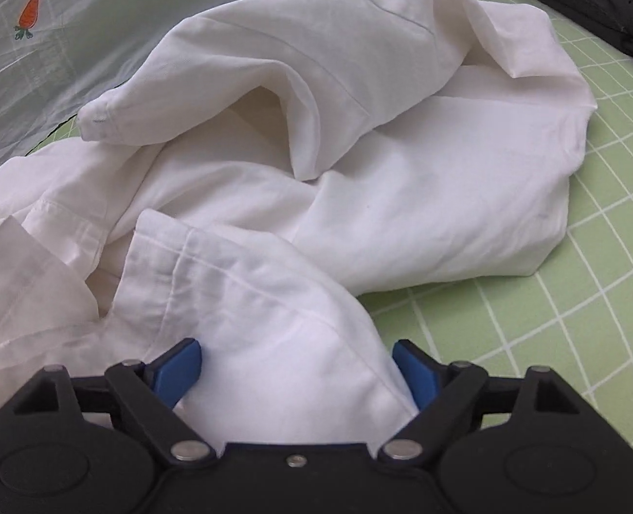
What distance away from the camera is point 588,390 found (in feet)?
0.462

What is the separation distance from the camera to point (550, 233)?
7.01 inches

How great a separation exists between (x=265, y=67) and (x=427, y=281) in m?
0.134

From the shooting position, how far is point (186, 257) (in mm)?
126

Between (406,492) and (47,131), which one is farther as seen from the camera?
(47,131)

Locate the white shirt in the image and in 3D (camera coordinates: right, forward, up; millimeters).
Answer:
(389,172), at (41, 195, 47)

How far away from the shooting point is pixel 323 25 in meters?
0.162

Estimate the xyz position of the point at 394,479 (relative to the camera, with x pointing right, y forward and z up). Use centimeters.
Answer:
(1.3, 4.9, -3.5)

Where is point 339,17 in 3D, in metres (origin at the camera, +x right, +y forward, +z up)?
(0.014, 0.164, 0.129)

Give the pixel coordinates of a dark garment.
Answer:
(608,2)

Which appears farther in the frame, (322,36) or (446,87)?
(446,87)

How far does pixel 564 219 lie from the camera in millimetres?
182

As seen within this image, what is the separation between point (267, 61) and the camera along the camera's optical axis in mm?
155

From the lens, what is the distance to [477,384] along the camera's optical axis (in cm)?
7.9

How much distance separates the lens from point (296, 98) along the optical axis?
0.173 m

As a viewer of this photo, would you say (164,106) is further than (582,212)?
No

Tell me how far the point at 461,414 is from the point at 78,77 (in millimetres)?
572

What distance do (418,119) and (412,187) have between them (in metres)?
0.070

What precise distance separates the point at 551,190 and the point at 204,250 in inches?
7.73
